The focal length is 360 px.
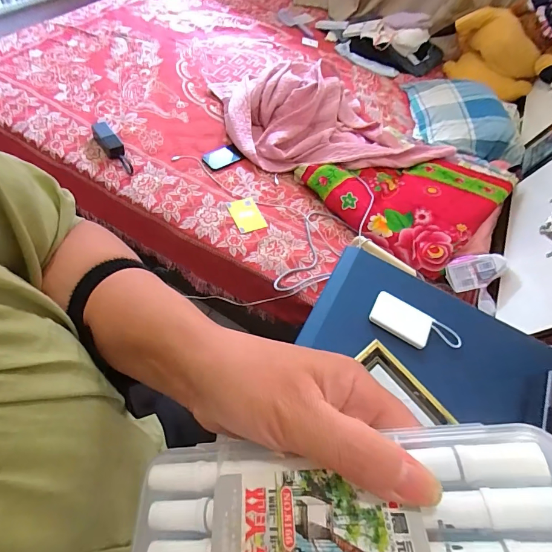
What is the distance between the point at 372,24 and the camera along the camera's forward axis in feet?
7.127

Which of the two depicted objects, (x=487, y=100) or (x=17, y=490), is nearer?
(x=17, y=490)

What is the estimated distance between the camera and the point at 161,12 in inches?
81.21

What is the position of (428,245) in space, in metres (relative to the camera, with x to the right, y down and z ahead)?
(0.472, -0.105, 1.158)

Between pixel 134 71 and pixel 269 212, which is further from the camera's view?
pixel 134 71

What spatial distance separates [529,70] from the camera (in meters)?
2.142

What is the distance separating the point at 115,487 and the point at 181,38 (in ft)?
7.268

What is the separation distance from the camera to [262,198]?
126.1 centimetres

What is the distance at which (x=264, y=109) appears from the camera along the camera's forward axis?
143.6 cm

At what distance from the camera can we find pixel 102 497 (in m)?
0.202

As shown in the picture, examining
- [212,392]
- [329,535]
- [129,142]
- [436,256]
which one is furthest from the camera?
[129,142]

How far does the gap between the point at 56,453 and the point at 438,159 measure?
1.555 m

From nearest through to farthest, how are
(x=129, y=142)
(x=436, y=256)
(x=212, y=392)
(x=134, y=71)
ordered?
(x=212, y=392), (x=436, y=256), (x=129, y=142), (x=134, y=71)

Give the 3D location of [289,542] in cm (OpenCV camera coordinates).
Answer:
(0.4, 9.6, 14.1)

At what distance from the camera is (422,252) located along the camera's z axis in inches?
45.55

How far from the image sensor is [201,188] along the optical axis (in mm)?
1230

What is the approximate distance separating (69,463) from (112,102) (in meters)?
1.601

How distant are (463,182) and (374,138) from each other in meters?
0.382

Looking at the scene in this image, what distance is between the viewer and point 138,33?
1.797 meters

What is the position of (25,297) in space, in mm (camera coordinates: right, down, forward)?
(-132, 10, 180)

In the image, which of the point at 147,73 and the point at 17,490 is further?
the point at 147,73

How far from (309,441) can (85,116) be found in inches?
61.73

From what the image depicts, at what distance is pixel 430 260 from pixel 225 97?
1.092 metres
